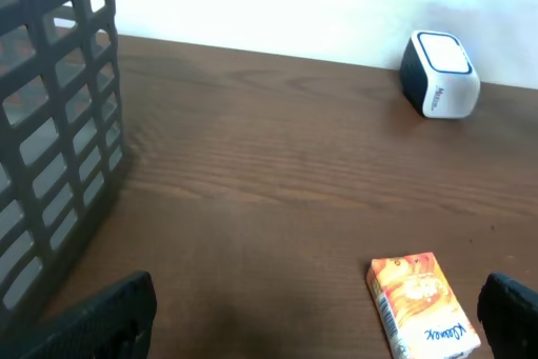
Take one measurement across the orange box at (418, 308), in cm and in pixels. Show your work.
True size ≈ 5.9 cm
Edge pixels: (381, 321), (455, 296)
Size in the image = √((455 − 381)² + (321 − 296)²) = 78 px
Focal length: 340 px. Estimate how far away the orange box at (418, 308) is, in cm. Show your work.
Distance from the camera = focal length × true size ÷ size in the image = 340 × 5.9 ÷ 78 = 25.7 cm
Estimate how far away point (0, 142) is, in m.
0.14
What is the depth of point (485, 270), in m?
0.31
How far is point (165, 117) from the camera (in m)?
0.40
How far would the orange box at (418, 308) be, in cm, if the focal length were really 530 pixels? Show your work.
Distance from the camera = focal length × true size ÷ size in the image = 530 × 5.9 ÷ 78 = 40.1 cm
